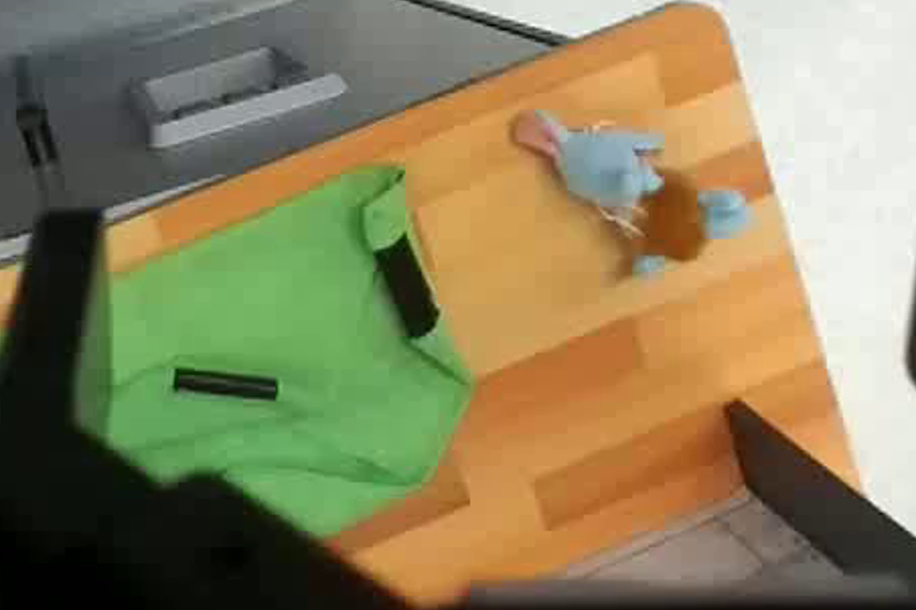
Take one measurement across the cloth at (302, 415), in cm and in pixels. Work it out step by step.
True span ≈ 14.8 cm
Edge pixels: (221, 234), (351, 524)
Span in pixels = √((351 − 221)² + (524 − 234)²) = 318 px
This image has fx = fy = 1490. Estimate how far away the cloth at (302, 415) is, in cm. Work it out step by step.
Distance = focal length × true span / span in pixels = 1490 × 14.8 / 318 = 69.3 cm
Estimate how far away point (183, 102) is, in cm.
93.8
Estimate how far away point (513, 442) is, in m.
0.714
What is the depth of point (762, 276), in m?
0.721
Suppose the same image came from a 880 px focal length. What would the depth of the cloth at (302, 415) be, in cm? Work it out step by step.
Distance = focal length × true span / span in pixels = 880 × 14.8 / 318 = 41.0 cm
